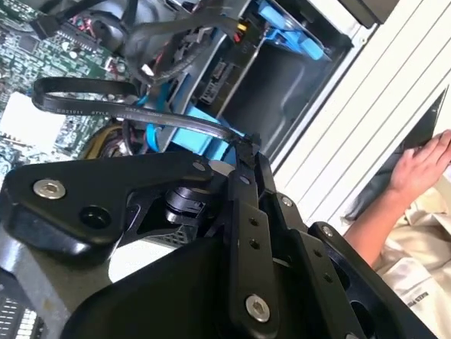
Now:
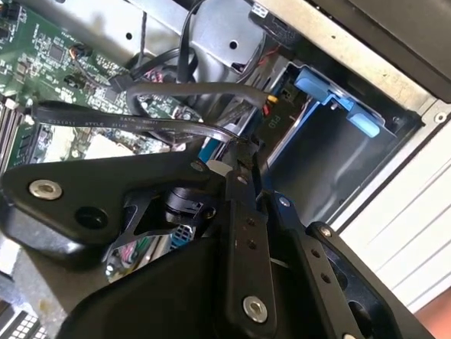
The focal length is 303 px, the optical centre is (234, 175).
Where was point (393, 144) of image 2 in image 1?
[329, 65]
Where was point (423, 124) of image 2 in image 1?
[353, 45]
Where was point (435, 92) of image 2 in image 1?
[359, 19]
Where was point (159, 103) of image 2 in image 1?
[88, 54]
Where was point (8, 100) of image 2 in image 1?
out of view
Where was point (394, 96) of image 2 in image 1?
[333, 21]
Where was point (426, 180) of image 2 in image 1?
[329, 119]
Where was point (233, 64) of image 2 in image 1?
[183, 4]
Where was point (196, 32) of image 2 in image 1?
out of view
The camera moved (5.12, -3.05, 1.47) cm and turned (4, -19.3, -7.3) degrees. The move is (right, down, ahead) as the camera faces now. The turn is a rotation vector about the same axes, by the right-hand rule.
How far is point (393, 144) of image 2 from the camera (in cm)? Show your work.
In image 1: (329, 65)
Lens distortion: small
With the camera's turn undone = (329, 65) rotated by (-4, 19.3, 7.3) degrees = (471, 92)
Parallax in x = 471 - 393 = 78 px
Pixels from centre = 471 - 234 = 237 px
Depth = (focal length * move right - pixels from centre * move ahead) / parallax = (303 * 5.12 - 237 * 1.47) / 78 = (1551.36 - 348.39) / 78 = 1202.97 / 78 = 15.4 cm
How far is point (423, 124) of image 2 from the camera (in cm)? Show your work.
In image 1: (353, 45)
Lens distortion: small
With the camera's turn undone = (353, 45) rotated by (-4, 19.3, 7.3) degrees = (508, 69)
Parallax in x = 508 - 423 = 85 px
Pixels from centre = 508 - 234 = 274 px
Depth = (focal length * move right - pixels from centre * move ahead) / parallax = (303 * 5.12 - 274 * 1.47) / 85 = (1551.36 - 402.78) / 85 = 1148.58 / 85 = 13.5 cm
